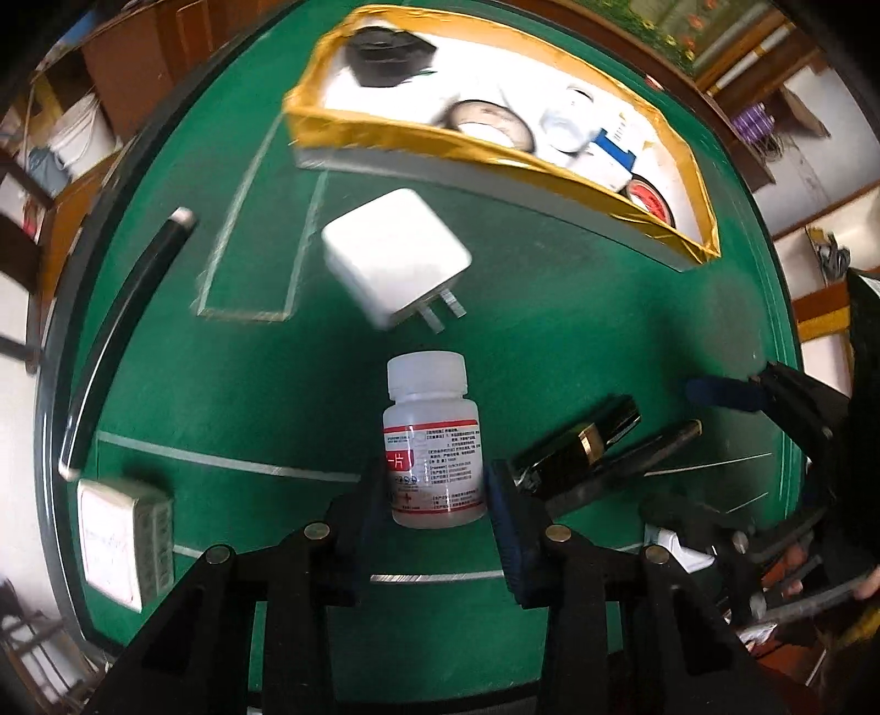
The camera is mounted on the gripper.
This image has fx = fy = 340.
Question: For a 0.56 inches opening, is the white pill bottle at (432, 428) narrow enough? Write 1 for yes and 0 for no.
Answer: 0

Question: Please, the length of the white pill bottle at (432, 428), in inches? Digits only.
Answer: 2.3

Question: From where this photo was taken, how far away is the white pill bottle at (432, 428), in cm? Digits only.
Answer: 10.8

